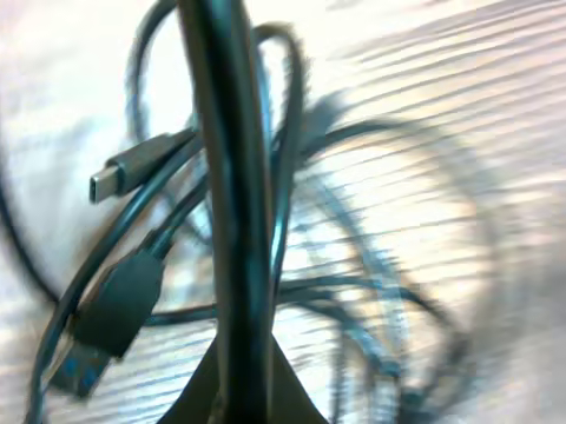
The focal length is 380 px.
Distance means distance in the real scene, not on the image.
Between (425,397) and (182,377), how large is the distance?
0.403 ft

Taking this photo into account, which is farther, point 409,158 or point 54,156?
point 409,158

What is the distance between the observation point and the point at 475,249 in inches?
8.57

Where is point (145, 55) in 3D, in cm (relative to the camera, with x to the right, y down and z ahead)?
(-6.3, -7.2, 17.1)

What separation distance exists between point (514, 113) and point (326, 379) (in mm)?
188

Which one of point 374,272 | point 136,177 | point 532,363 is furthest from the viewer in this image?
point 532,363

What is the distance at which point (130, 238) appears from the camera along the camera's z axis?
0.160m

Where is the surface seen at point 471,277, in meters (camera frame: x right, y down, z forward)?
(0.101, 0.035, 0.215)

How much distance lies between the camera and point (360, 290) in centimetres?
19.3

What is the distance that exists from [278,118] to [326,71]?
0.038 m

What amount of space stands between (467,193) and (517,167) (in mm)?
40

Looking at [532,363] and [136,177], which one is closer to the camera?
[136,177]

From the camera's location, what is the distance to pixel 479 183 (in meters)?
0.223

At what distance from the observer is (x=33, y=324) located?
146 mm

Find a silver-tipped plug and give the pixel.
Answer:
[111, 180]

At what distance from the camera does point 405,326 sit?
19.9 centimetres

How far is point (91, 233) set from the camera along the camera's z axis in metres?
0.156

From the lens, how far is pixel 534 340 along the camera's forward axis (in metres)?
0.224
